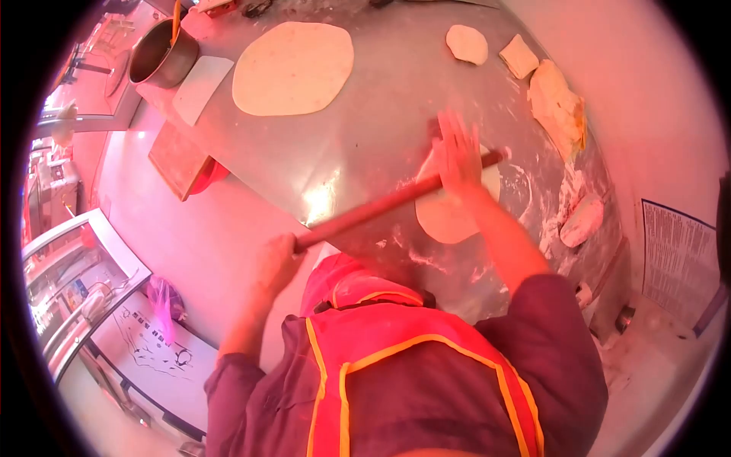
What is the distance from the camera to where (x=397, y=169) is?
436 mm

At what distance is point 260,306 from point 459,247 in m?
0.42

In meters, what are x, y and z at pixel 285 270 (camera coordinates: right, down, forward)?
(-0.157, 0.064, 0.362)

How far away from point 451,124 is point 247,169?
38.8cm

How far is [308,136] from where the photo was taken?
384 millimetres

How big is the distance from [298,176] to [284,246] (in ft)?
0.44

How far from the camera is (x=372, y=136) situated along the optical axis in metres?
0.41

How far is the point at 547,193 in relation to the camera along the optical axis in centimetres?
51.5

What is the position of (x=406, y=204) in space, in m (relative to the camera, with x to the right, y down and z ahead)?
(0.051, -0.053, 0.455)

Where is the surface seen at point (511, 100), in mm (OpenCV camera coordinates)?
(308, -307, 420)

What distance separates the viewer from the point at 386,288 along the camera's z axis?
0.44 metres

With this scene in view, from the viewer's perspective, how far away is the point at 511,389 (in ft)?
0.49

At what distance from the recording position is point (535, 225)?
53.2cm

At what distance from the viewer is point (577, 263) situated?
2.023ft

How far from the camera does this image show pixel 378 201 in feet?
1.46

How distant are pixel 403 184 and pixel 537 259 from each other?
0.28 meters

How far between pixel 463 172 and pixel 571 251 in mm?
566
